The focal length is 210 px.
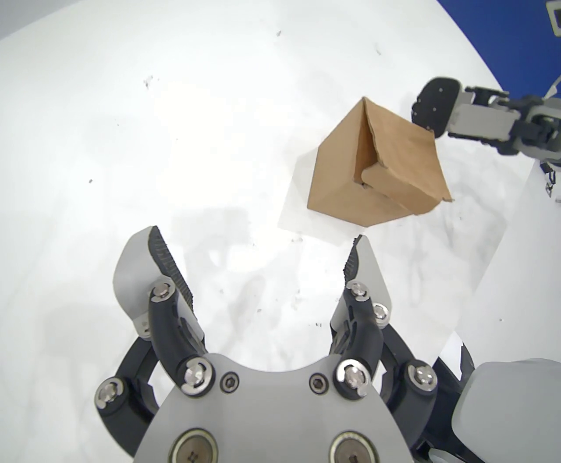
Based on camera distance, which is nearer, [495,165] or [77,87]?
[77,87]

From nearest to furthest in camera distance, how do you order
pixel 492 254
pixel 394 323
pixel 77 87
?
pixel 77 87
pixel 394 323
pixel 492 254

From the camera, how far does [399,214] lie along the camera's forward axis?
0.638ft

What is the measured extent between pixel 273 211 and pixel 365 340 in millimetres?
164

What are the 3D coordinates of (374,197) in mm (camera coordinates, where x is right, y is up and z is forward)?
(87, 33, 178)

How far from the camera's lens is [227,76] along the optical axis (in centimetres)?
22.4

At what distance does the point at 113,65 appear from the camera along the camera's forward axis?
191 millimetres

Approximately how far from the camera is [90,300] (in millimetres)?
164

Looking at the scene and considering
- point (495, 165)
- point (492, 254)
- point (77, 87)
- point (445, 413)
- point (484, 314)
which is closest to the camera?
point (77, 87)

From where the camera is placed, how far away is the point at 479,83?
37.2 centimetres

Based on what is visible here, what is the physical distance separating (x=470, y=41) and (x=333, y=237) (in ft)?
1.930

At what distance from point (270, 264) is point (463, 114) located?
0.211 m

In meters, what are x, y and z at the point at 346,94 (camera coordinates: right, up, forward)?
(0.098, 0.187, 0.268)

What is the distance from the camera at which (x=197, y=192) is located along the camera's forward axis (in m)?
0.199

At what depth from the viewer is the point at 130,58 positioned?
0.197 m

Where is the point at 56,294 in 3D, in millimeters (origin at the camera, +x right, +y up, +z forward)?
(-174, -46, 157)

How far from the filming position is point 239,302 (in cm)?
19.7

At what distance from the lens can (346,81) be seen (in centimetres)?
27.1

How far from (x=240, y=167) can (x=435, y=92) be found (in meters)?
0.212

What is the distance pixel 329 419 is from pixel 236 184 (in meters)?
0.194

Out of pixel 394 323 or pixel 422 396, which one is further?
pixel 394 323

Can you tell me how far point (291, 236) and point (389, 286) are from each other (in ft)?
0.447

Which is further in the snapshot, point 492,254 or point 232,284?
point 492,254
